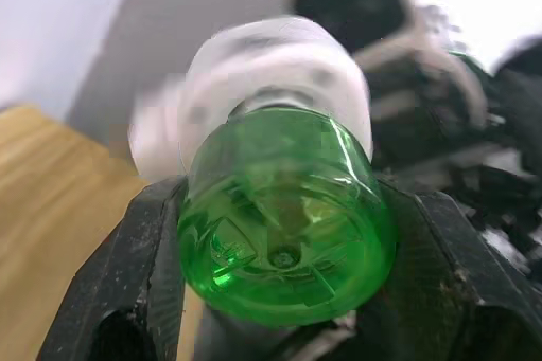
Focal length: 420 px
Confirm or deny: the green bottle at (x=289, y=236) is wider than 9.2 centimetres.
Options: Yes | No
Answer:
No
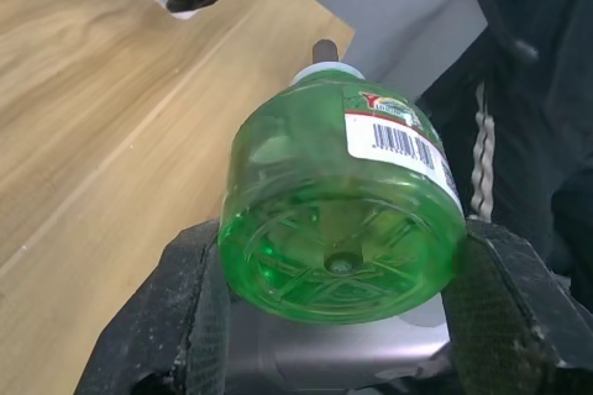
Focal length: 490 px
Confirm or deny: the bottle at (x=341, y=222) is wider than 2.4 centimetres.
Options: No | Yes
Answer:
Yes
